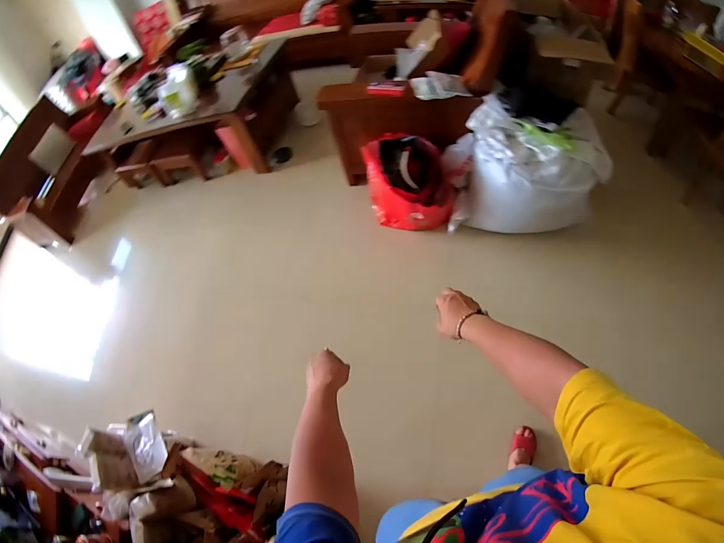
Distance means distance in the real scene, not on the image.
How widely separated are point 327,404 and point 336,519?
0.217m

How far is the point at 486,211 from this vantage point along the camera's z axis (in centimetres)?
144.2

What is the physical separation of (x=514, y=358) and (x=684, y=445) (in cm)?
27.1

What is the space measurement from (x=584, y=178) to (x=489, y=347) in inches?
40.63

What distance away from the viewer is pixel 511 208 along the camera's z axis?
1.324 m

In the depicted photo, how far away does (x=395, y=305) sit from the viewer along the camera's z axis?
1.613 metres

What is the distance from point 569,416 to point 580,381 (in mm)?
38

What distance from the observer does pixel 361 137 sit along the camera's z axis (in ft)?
5.039

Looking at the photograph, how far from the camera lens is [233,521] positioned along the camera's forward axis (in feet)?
3.267

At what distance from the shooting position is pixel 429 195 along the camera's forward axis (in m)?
1.459

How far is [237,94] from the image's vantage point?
209.5 cm

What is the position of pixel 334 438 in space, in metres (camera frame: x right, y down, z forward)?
(-0.038, 0.204, 0.422)

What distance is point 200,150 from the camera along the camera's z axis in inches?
82.94

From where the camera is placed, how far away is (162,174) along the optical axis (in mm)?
2265

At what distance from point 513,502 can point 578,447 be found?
0.097 m

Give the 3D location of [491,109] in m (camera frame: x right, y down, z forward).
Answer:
(0.462, -0.618, 1.226)

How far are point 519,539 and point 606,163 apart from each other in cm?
137.9

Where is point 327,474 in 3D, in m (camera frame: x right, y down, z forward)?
(-0.043, 0.216, 0.352)
